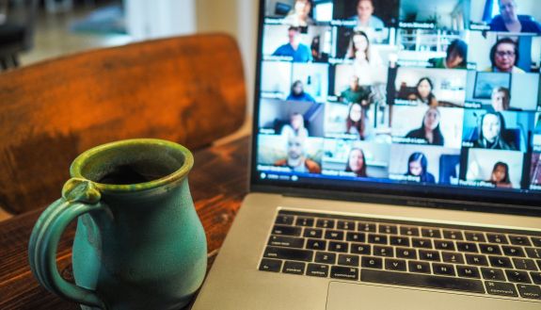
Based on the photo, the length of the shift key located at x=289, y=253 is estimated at 37 millimeters.
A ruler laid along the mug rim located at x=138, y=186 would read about 83 millimeters.
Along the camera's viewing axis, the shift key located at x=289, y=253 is 647 millimeters out.
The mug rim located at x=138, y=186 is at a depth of 536 millimeters.
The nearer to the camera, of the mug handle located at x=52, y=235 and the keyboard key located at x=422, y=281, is the mug handle.
